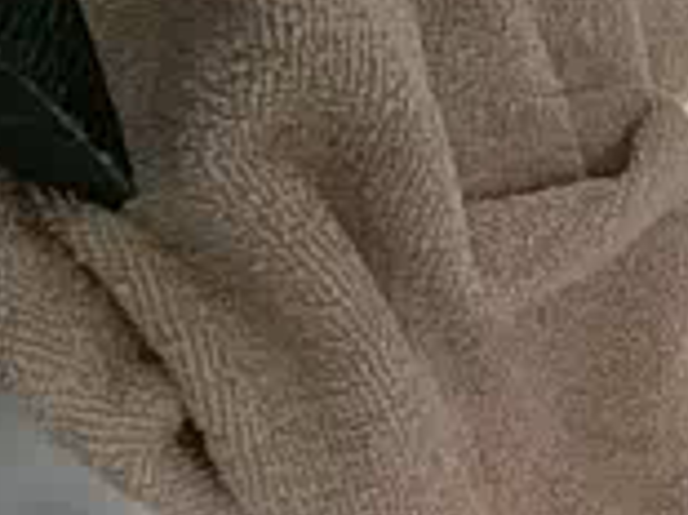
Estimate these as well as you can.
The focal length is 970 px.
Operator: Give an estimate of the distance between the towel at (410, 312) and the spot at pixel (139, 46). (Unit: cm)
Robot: 7.4 cm
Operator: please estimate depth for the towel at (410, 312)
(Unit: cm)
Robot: 20.6 cm
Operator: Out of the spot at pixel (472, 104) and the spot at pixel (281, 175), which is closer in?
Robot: the spot at pixel (281, 175)
